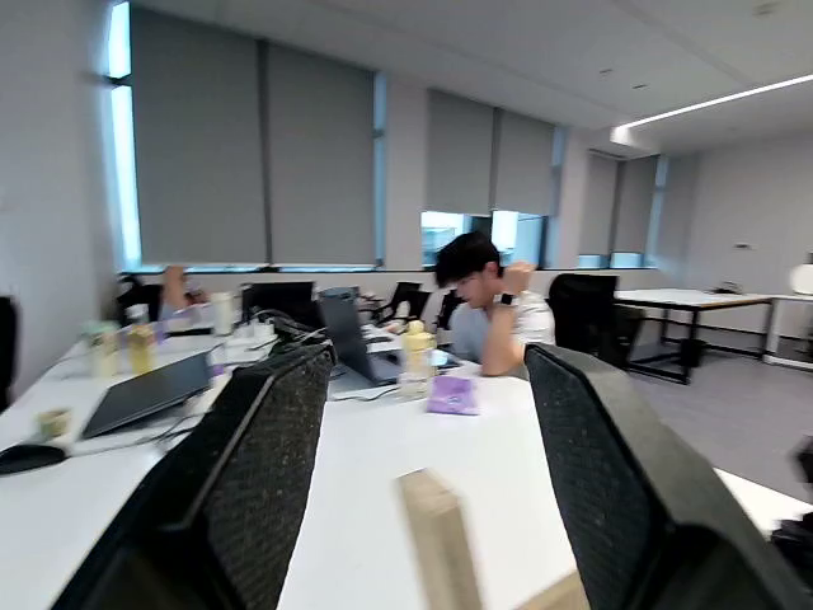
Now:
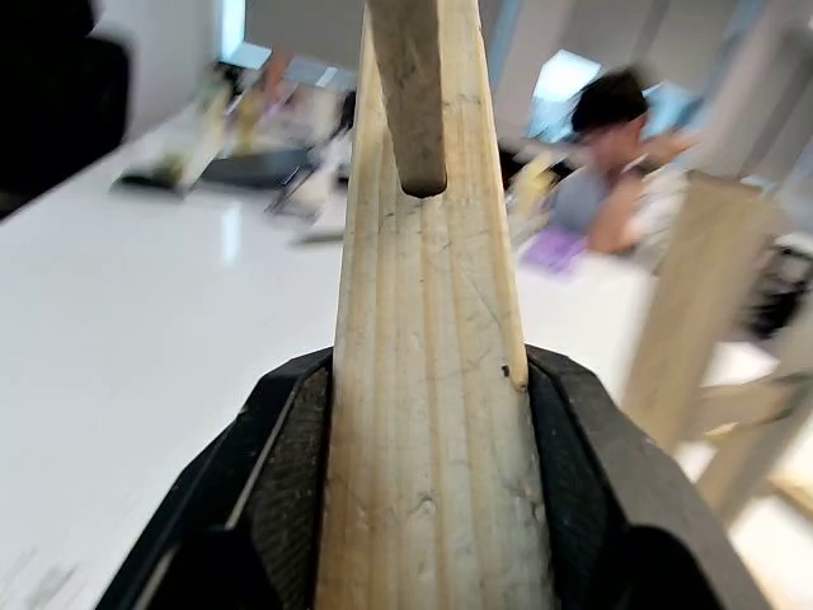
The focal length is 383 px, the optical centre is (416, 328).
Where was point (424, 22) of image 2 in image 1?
moved
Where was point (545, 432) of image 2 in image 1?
on the gripper
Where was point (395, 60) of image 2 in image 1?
moved
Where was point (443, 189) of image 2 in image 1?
out of view
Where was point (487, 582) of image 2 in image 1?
out of view
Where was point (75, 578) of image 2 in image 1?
out of view
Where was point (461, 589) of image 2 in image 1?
out of view
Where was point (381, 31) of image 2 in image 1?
moved
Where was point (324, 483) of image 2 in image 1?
moved
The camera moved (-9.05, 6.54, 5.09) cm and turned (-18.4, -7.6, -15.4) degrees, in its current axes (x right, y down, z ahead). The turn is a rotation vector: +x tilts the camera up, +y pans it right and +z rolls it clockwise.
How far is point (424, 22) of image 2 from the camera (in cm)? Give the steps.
Match in image 1: it moved, so can't triangulate
Depth ~ 6.7 cm
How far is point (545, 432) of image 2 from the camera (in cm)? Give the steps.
Match in image 1: it moves with the camera, so can't triangulate
Depth ~ 7.2 cm
